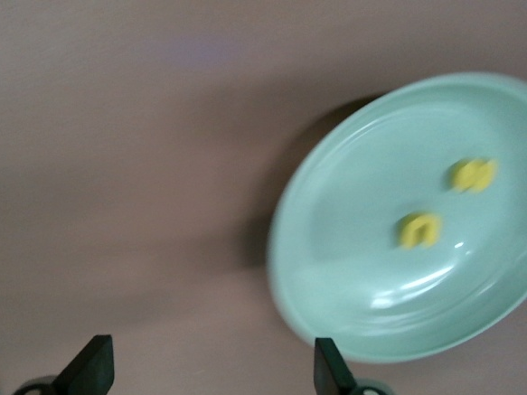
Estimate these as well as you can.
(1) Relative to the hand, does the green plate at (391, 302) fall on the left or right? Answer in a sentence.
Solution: The lateral correction needed for the green plate at (391, 302) is to the right.
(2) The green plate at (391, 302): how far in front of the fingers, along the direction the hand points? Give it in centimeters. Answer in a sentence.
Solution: The approach depth from the fingertips to the green plate at (391, 302) is about 9.5 cm.
